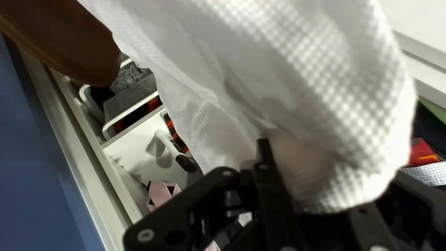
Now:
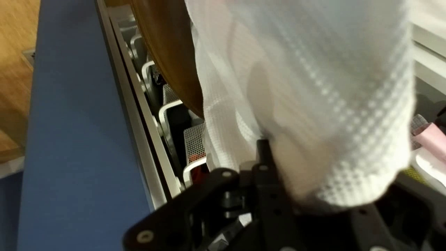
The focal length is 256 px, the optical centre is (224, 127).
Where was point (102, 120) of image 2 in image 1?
[10, 101]
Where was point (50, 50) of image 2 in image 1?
out of view
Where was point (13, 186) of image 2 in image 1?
out of view
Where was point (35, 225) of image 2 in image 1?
out of view
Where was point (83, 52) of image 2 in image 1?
out of view
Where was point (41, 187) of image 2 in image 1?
out of view
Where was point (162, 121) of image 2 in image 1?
[84, 99]
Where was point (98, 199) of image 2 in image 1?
[13, 146]
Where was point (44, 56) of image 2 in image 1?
out of view
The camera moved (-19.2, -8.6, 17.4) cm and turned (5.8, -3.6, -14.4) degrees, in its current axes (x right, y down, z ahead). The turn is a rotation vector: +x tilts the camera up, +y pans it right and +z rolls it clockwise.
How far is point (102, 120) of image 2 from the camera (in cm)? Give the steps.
Match in image 1: (10, 101)
Lens distortion: small
With the camera's turn undone = (10, 101) rotated by (-5.8, 3.6, 14.4) degrees = (48, 80)
Disparity in x = 48 - 102 = -54 px
Pixels from centre = 48 - 224 = -176 px
Depth = (focal length * move right - pixels from centre * move ahead) / disparity = (256 * (-19.2) - (-176) * 17.4) / (-54) = (-4915.2 - (-3062.4)) / (-54) = -1852.8 / (-54) = 34.3 cm
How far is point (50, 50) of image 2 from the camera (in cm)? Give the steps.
Match in image 1: out of view, so can't triangulate
Depth: about 47.0 cm
